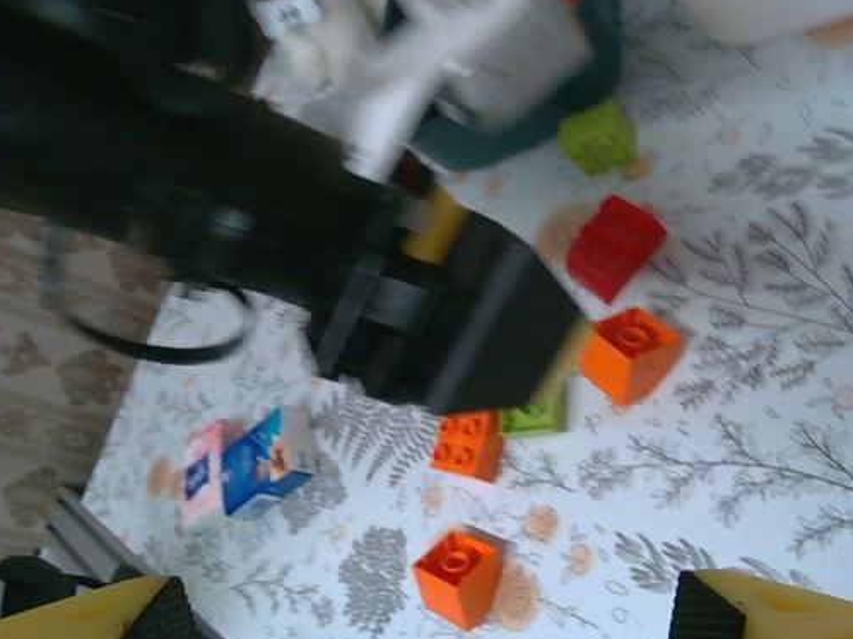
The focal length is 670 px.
Viewed in portrait after a clockwise quarter-turn, does the green brick at (597, 137) lie toward the bottom or top?
bottom
If the image were mirrored left-to-right, which side would the orange cube at (467, 443) be on relative to the green brick at (597, 137), right or left?
right
Were this image turned on its side clockwise, would the orange cube at (467, 443) be shown above or below the orange two-stud-wide brick at (631, 351)?
above
